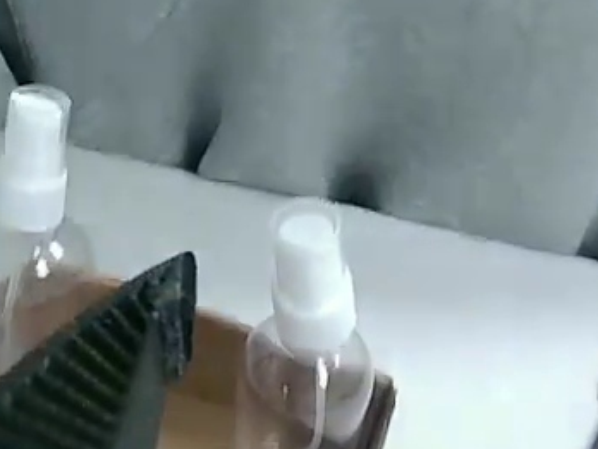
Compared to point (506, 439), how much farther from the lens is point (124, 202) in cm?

It's 7.9 centimetres farther away.

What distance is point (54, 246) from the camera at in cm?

The depth is 24.7 centimetres.

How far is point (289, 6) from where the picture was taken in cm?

Looks like 32.8 centimetres.

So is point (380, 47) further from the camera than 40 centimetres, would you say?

nope

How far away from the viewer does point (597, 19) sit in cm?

I'd say 31.0 centimetres.

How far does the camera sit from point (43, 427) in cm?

I'd say 9.3 centimetres.

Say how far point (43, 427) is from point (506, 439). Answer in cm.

Looks like 27.8 centimetres.

